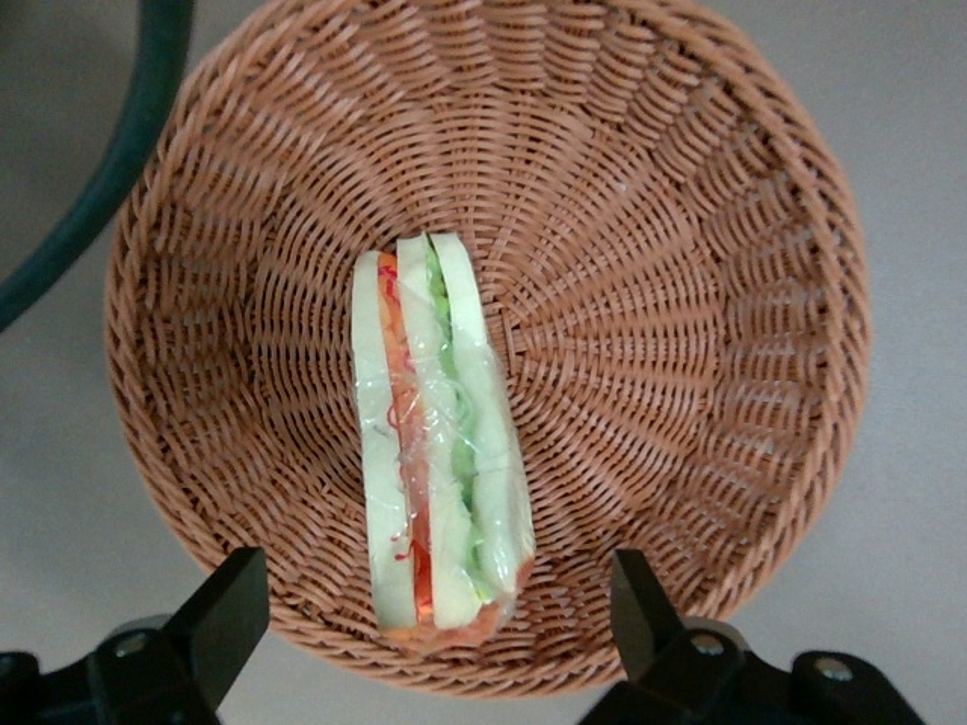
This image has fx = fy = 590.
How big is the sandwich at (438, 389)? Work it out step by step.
Real size: about 15.2 cm
Edges: (426, 234), (459, 644)
Apparent size = sqrt((459 - 426)^2 + (644 - 234)^2) = 411 px
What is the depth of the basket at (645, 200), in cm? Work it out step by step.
Real size: about 29.0 cm
Edges: (108, 348), (868, 348)
Apparent size = 868 - 108 = 760 px
Depth = focal length * real size / apparent size = 590 * 29.0 / 760 = 22.5 cm
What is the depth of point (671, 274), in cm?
24.9
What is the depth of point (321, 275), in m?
0.263
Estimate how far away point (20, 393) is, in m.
0.298
